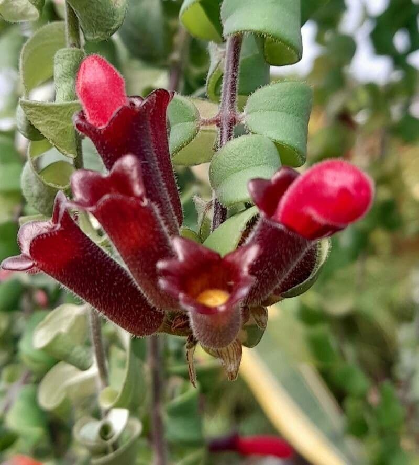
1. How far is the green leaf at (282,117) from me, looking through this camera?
The depth is 121 millimetres.
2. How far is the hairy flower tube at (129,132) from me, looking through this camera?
The depth is 104 millimetres.
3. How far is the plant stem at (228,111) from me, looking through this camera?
The depth is 120 millimetres.
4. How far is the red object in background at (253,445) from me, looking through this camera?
The depth is 240 millimetres.
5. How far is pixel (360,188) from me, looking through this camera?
The depth is 93 millimetres.
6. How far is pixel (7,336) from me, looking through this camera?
The depth is 218 millimetres.
